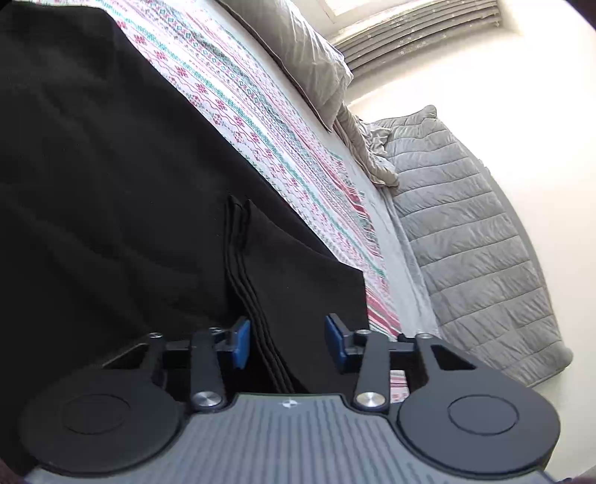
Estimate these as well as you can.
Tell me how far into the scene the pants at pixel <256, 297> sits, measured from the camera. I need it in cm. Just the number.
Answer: 17.5
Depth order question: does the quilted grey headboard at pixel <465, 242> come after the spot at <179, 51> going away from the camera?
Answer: Yes
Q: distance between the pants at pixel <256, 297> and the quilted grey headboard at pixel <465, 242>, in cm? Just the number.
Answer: 115.4
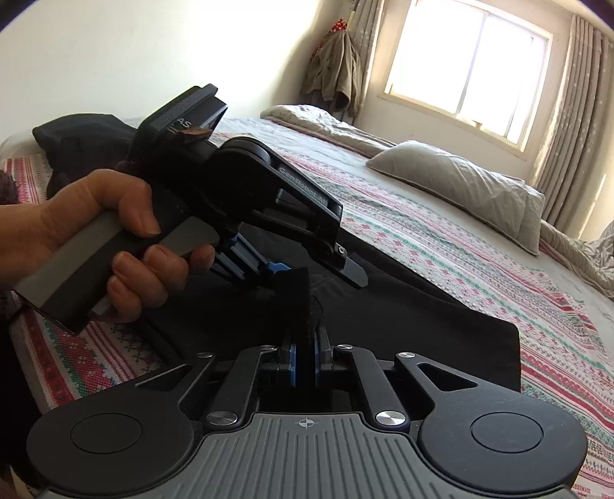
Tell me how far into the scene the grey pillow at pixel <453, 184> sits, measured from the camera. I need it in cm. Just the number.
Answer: 77.6
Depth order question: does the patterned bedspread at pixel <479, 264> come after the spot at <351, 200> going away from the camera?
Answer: No
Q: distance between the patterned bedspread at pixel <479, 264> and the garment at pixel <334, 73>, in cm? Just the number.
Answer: 213.5
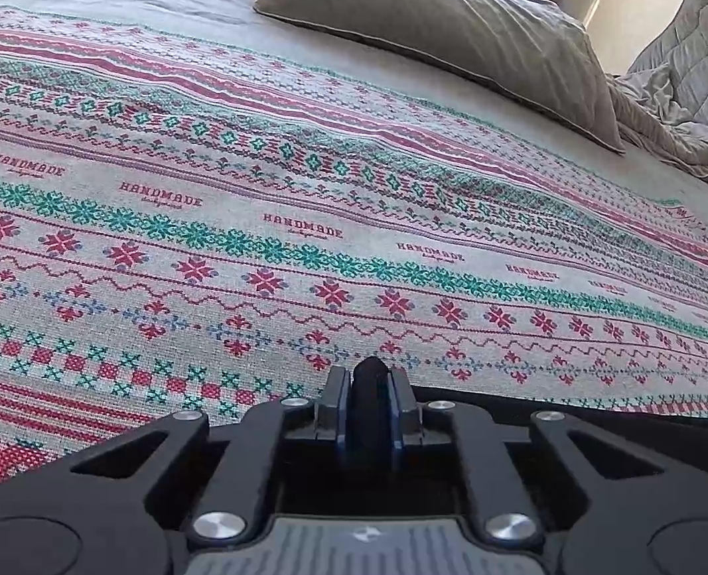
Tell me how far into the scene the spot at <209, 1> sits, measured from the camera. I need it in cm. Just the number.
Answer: 54.5
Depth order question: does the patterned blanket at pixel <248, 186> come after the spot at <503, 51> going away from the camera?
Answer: No
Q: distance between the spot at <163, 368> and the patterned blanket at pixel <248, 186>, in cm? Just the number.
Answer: 11.8
